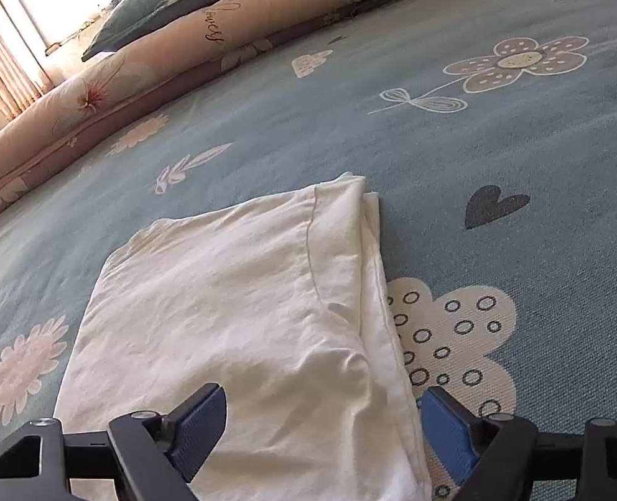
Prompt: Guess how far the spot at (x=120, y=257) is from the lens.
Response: ~0.376 metres

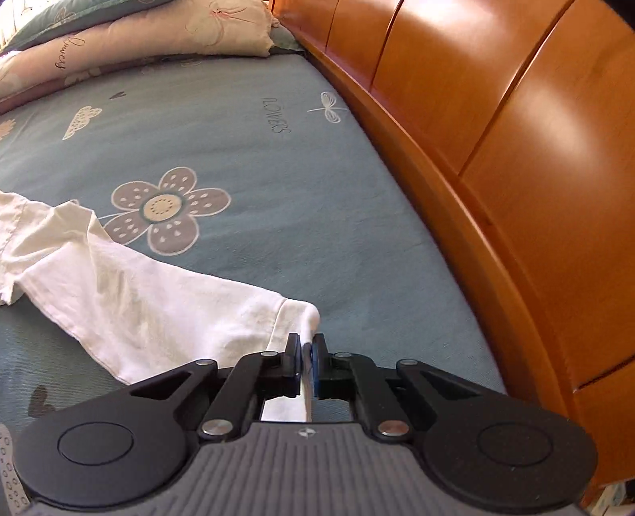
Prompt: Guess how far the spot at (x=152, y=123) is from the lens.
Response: ~0.404 metres

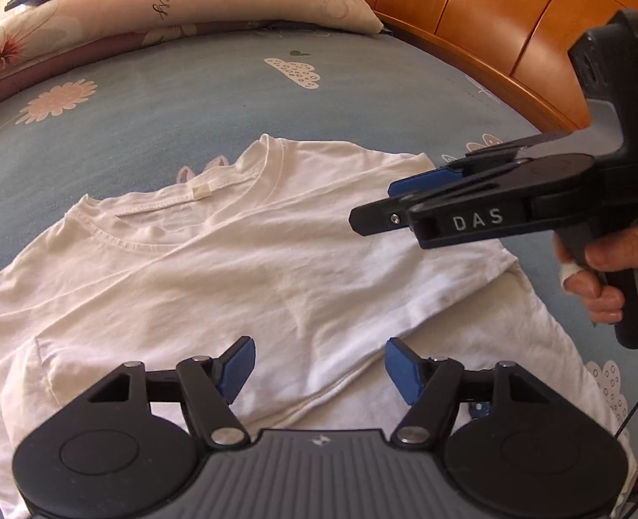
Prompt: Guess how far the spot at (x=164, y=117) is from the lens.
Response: ~0.299 metres

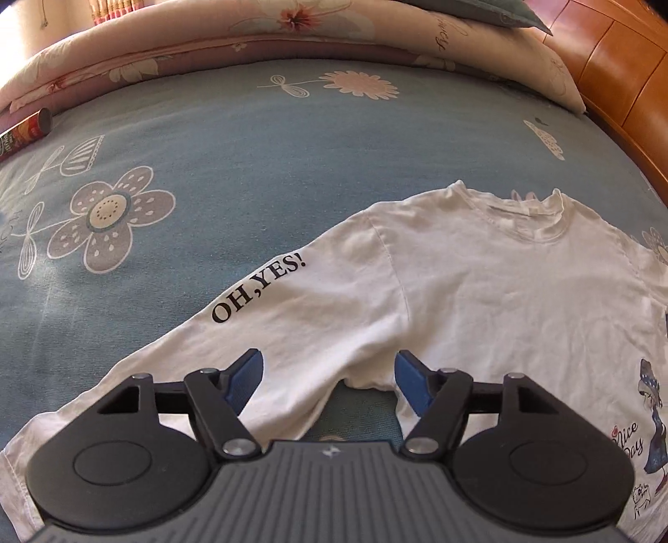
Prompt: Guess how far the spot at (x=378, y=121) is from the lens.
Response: ~0.415 metres

